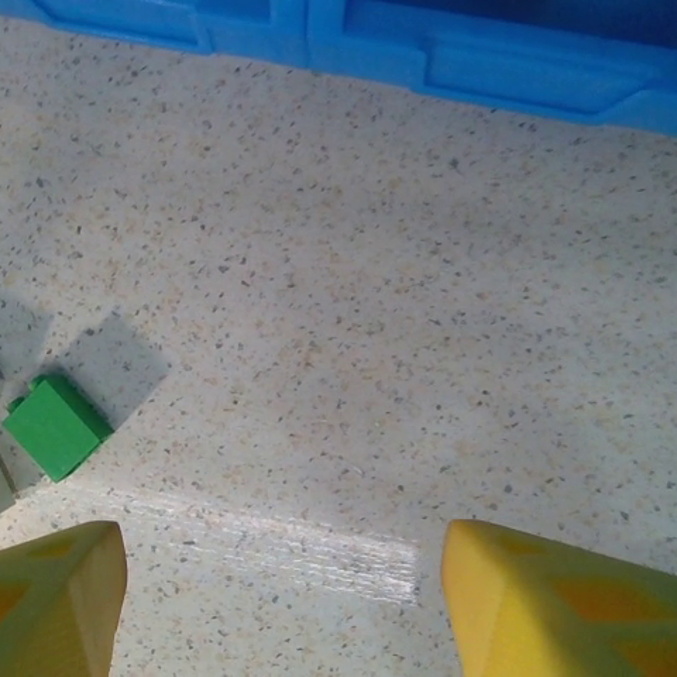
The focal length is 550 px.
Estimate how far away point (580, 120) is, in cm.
20.8
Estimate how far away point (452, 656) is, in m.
0.252
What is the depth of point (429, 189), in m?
0.239
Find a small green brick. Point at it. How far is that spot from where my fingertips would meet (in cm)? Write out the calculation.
Where the fingertips would meet: at (282, 549), depth ≈ 9.3 cm
Small green brick: at (57, 426), depth ≈ 25.1 cm
Forward = object depth - fingertip depth = 25.1 - 9.3 = 15.8 cm
Right of the fingertips ≈ -10.0 cm
Down from the fingertips ≈ 0.3 cm
Total distance = √(forward² + right² + down²) = √(15.8² + (-10.0)² + 0.3²) = 18.7 cm
